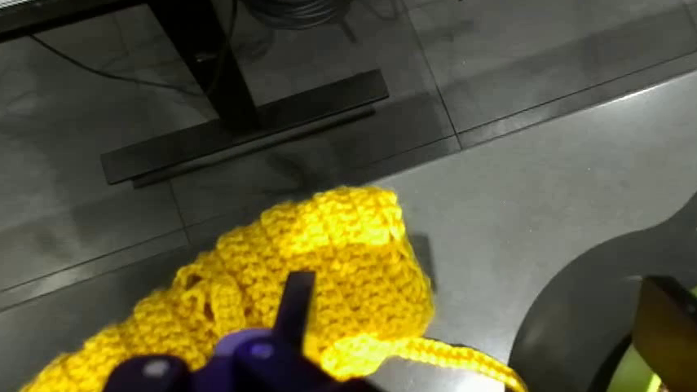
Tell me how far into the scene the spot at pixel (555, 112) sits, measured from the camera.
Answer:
Roughly 1.28 m.
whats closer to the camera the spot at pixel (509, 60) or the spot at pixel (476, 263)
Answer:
The spot at pixel (476, 263).
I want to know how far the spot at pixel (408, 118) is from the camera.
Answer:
Roughly 1.27 m.
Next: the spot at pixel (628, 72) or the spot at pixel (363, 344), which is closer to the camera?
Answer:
The spot at pixel (363, 344).
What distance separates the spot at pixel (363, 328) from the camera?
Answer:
Roughly 0.25 m.
